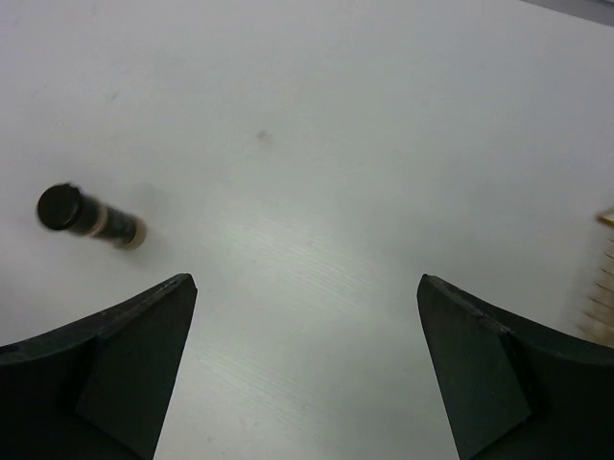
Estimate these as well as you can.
Q: Where along the depth axis is the spot at pixel (70,21), counting from the camera? (Unit: m)
A: 0.473
Q: Checking: how far is the spot at pixel (244,190) from my camera right now? (Unit: m)
A: 0.396
Q: delta depth the spot at pixel (399,211) vs the spot at pixel (596,432)? (Unit: m)
A: 0.314
Q: Tell me: the spot at pixel (141,321) or the spot at pixel (389,303), which is nearer the camera?
A: spot at pixel (141,321)
Q: How far is it from the spot at pixel (399,211) over to the spot at pixel (141,321)? (Unit: m)
A: 0.305
Q: The spot at pixel (134,310) is how far from the camera? (Unit: m)
A: 0.103
